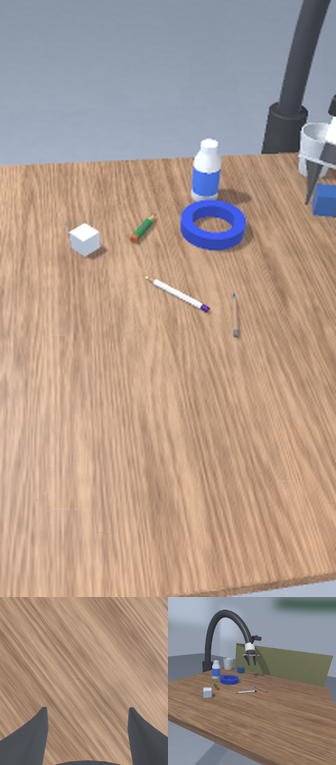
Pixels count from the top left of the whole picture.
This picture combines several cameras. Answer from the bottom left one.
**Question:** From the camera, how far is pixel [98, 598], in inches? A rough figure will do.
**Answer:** 10 inches

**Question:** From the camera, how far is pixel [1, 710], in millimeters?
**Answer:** 251 millimeters

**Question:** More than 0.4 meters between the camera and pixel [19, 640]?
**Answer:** nope

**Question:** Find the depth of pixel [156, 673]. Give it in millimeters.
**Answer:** 255 millimeters

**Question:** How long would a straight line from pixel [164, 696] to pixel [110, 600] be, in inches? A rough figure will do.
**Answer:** 4 inches

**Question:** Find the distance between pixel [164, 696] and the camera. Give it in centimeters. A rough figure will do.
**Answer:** 25 centimeters

